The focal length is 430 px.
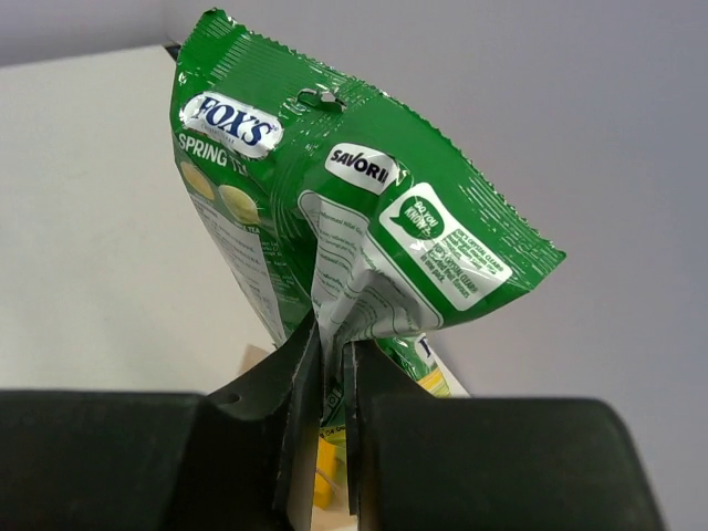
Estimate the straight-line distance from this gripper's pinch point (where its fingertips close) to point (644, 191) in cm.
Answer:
32.4

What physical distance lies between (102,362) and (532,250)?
1.755 feet

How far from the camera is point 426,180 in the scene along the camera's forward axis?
10.1 centimetres

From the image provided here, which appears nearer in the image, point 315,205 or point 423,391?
point 423,391

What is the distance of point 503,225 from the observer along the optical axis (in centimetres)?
10.2

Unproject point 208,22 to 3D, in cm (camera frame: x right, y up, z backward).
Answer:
(-4.8, 8.1, -14.0)

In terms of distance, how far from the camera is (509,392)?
56.8 centimetres

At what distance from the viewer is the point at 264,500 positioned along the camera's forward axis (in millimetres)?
65

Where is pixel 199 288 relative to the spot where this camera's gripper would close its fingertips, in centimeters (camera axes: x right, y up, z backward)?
(-20.4, -0.5, -43.8)

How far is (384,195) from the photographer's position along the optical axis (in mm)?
99

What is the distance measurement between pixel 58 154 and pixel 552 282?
69.7 cm

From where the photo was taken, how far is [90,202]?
1.992 feet

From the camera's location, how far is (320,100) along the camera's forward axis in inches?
4.72

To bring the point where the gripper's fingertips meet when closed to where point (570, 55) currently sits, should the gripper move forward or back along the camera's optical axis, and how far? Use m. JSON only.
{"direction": "forward", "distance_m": 0.198}

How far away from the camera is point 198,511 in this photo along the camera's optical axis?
43 mm

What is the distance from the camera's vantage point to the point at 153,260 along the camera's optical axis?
1.932 ft

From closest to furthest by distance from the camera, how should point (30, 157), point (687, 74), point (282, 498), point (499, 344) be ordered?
point (282, 498) < point (687, 74) < point (499, 344) < point (30, 157)

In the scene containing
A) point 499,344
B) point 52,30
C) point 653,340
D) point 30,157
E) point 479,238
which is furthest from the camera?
point 52,30

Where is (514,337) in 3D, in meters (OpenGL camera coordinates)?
(0.194, -0.080, -0.522)

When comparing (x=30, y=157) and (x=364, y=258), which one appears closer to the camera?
(x=364, y=258)

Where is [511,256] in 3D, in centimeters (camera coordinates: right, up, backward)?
(3.6, 0.4, -9.9)

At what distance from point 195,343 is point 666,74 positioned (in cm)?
54.0

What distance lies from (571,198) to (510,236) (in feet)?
1.13

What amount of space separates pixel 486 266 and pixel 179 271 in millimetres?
564

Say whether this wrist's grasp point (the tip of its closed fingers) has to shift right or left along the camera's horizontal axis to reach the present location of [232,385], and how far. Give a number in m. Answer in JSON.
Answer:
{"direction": "left", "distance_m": 0.017}

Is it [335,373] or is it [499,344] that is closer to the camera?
[335,373]

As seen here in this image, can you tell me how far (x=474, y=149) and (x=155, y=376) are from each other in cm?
44.5
